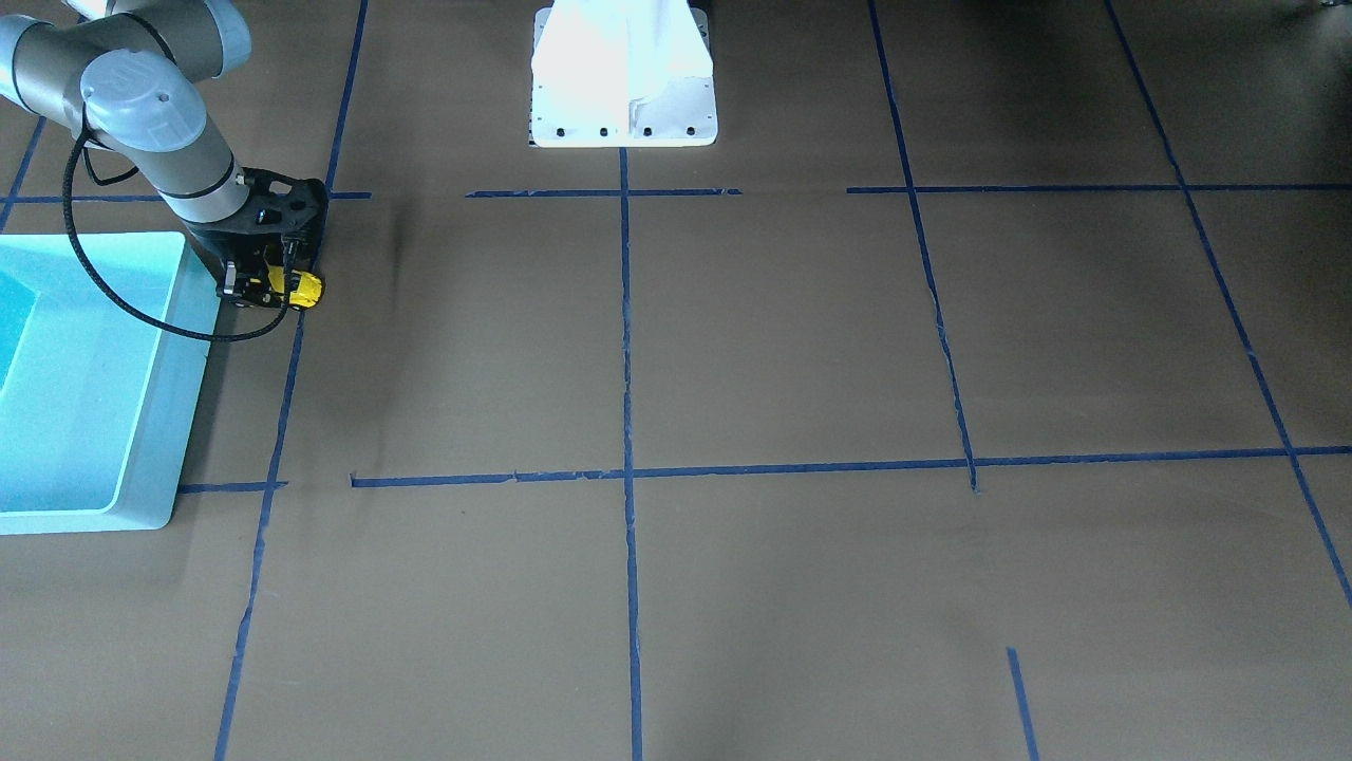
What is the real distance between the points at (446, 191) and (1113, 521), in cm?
92.6
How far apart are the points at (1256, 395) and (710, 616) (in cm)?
74.1
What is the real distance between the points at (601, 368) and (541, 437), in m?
0.110
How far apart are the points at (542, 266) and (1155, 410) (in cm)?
78.2
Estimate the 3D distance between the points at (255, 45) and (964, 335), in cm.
109.0
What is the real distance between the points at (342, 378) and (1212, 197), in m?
1.199
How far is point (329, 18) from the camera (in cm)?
110.0
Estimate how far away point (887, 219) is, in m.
1.001
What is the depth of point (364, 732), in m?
0.717
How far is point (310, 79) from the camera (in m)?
1.057
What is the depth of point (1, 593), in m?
0.750
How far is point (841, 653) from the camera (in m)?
0.761
